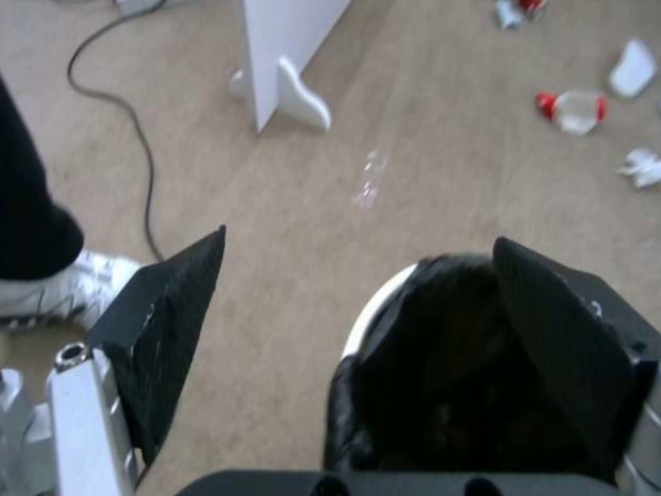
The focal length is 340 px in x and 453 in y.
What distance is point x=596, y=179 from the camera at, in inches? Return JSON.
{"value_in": 31.6}
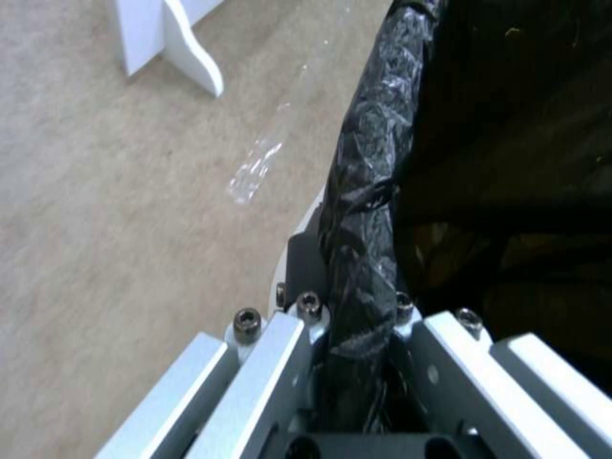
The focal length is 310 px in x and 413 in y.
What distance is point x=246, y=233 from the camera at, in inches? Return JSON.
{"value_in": 21.7}
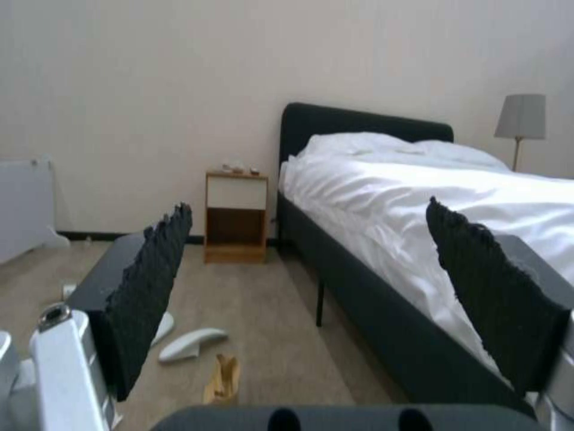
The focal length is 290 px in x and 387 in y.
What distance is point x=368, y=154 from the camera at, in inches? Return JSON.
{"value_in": 69.5}
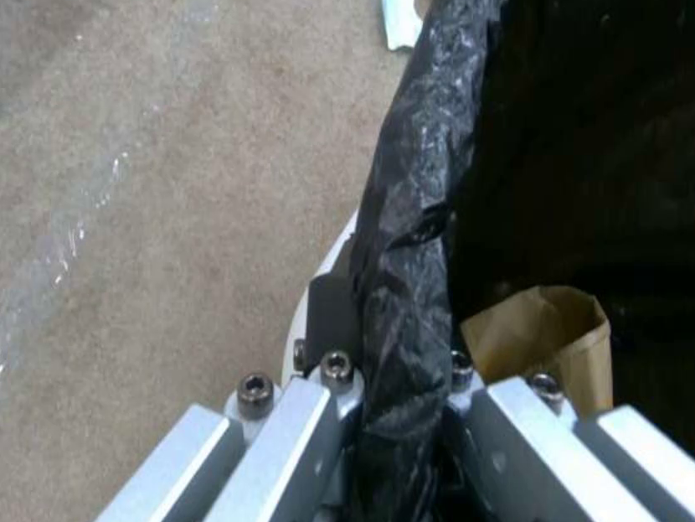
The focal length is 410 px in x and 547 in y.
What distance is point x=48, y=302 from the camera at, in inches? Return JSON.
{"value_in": 15.4}
